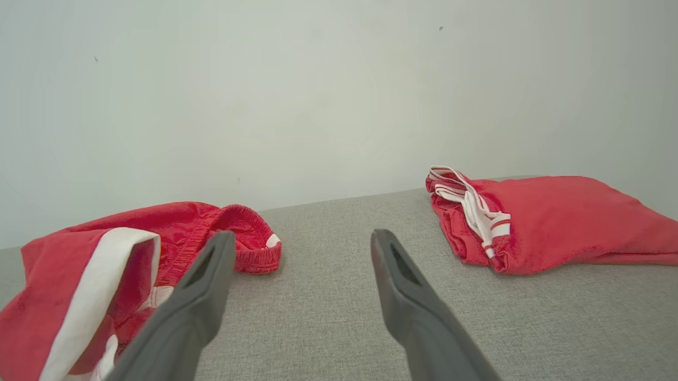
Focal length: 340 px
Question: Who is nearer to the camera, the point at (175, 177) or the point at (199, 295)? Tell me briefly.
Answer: Closer: the point at (199, 295)

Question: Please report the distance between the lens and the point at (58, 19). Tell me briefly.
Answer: 53.9 cm, roughly.

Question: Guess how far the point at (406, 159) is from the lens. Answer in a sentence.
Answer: I'd estimate 65.1 cm.

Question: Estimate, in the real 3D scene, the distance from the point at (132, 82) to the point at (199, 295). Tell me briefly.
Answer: Around 62.8 cm, point to point.

